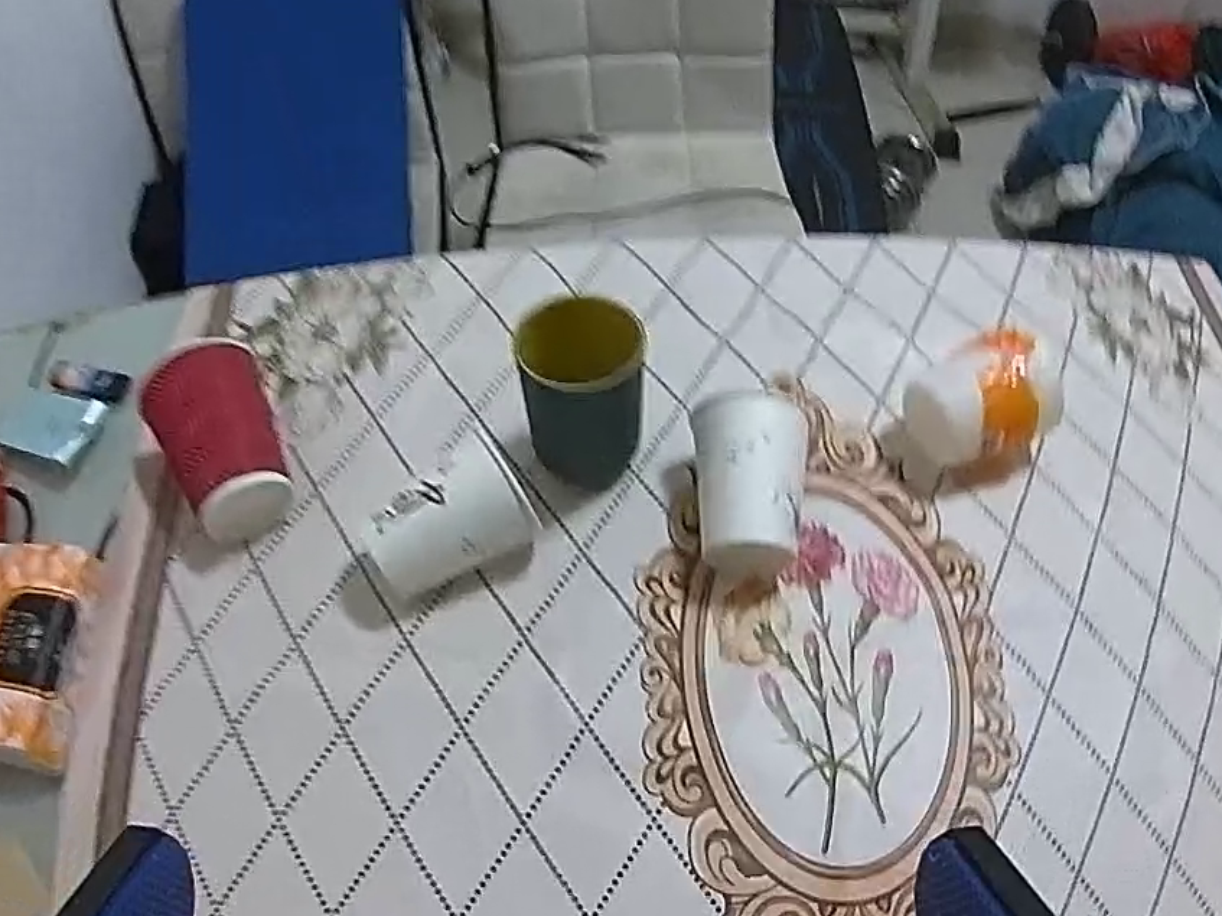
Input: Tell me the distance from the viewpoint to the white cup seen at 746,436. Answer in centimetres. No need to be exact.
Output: 46 centimetres
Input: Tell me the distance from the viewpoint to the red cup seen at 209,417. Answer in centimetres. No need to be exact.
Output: 50 centimetres
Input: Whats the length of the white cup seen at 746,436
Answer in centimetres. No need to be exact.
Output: 10 centimetres
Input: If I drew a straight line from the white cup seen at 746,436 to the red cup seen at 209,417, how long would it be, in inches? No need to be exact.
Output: 12 inches
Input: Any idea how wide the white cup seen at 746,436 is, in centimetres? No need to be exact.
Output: 6 centimetres
